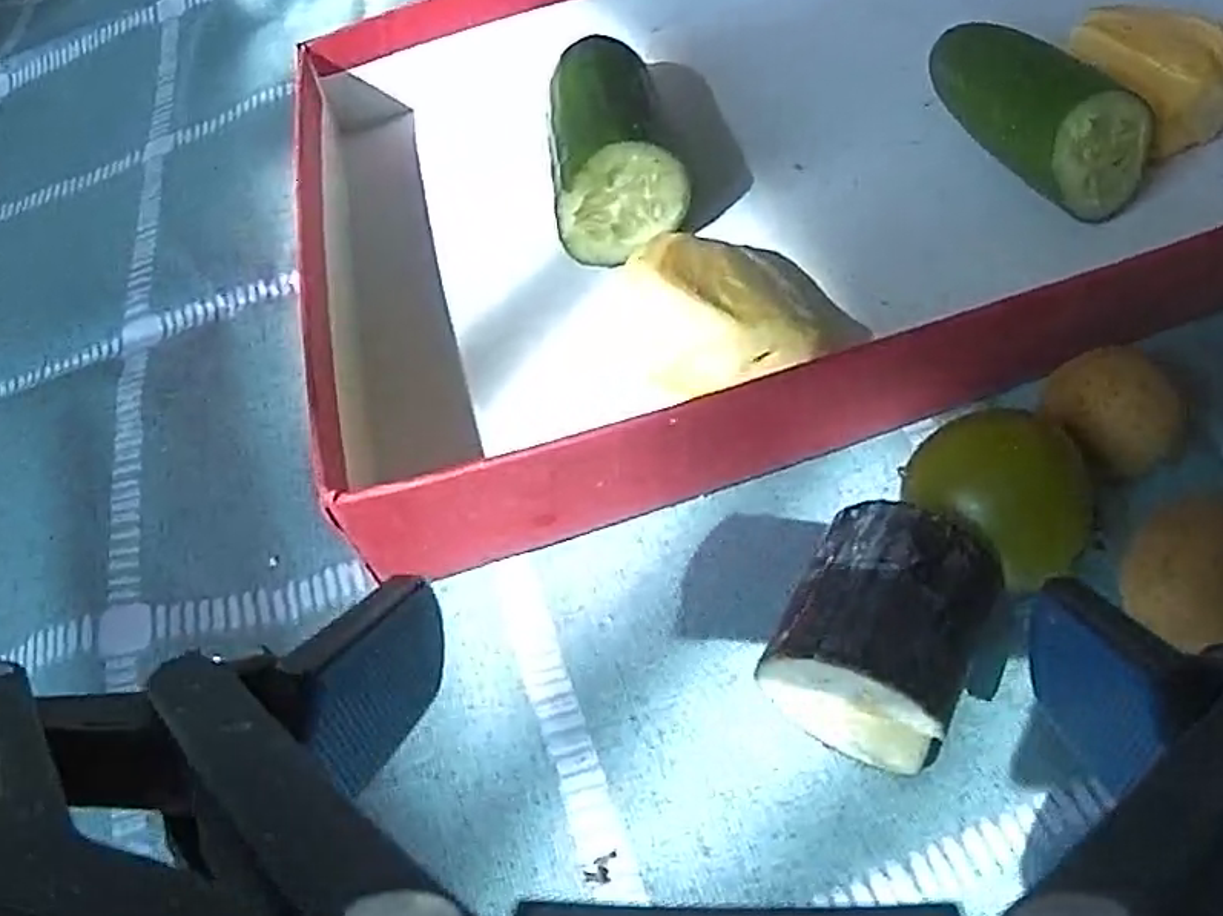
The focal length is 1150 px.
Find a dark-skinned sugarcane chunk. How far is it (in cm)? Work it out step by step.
Pixel: (890, 605)
Endpoints: (793, 593), (967, 666)
Apparent span = √((967 - 793)² + (666 - 593)²) = 189 px
Actual span ≈ 3.1 cm
Depth = focal length × actual span / apparent span = 1150 × 3.1 / 189 = 18.9 cm
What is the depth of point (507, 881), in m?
0.179
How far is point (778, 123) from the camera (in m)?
0.318
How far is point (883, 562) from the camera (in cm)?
18.4
